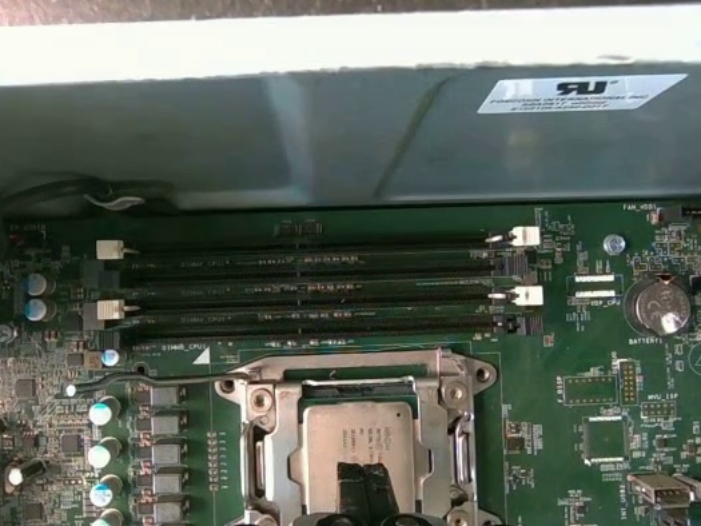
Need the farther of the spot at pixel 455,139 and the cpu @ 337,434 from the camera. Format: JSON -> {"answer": "cpu @ 337,434"}
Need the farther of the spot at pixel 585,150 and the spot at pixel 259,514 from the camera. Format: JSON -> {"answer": "spot at pixel 259,514"}
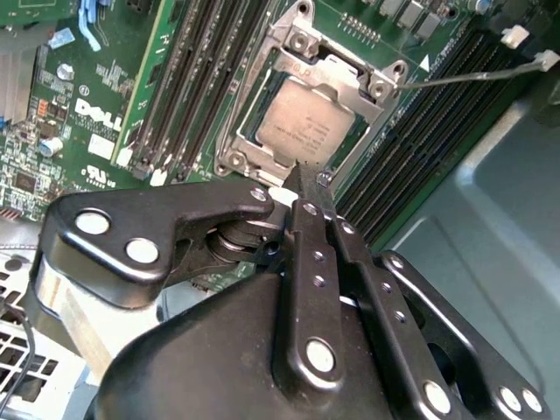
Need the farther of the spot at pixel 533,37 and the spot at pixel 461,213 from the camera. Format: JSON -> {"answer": "spot at pixel 461,213"}
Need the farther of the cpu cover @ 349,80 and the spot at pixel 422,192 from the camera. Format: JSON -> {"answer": "spot at pixel 422,192"}
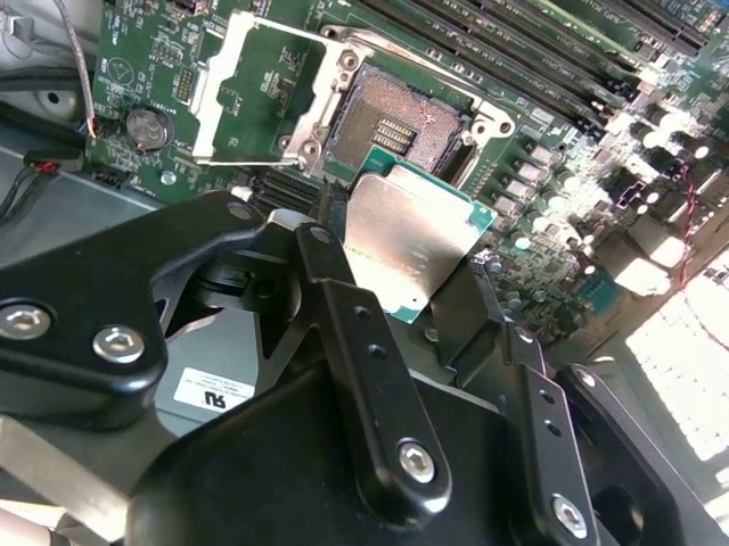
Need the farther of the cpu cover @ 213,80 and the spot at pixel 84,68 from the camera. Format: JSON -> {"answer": "spot at pixel 84,68"}
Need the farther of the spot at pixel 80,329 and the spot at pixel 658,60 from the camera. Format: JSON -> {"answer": "spot at pixel 658,60"}
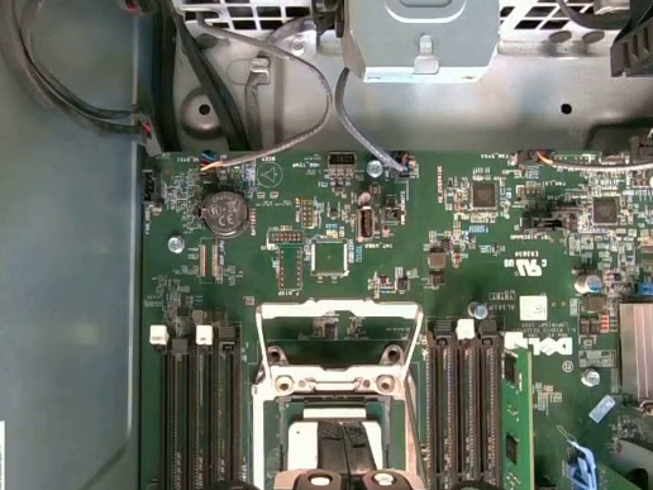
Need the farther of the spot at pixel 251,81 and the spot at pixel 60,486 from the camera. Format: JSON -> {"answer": "spot at pixel 251,81"}
